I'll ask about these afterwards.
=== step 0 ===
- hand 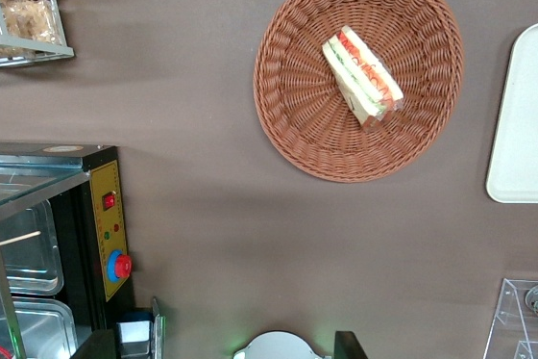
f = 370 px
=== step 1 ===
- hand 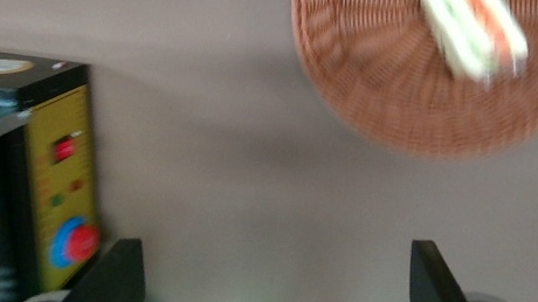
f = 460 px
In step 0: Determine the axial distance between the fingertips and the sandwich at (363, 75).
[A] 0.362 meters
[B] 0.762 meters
[A] 0.362 meters
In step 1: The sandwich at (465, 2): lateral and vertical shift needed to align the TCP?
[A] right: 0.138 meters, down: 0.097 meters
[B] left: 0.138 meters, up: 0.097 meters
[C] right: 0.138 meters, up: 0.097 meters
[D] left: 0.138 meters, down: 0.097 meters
[C] right: 0.138 meters, up: 0.097 meters
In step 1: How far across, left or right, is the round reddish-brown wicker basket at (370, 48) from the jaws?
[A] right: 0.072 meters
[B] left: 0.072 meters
[A] right: 0.072 meters
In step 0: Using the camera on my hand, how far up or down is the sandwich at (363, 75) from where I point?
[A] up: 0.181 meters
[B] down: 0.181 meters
[A] up: 0.181 meters
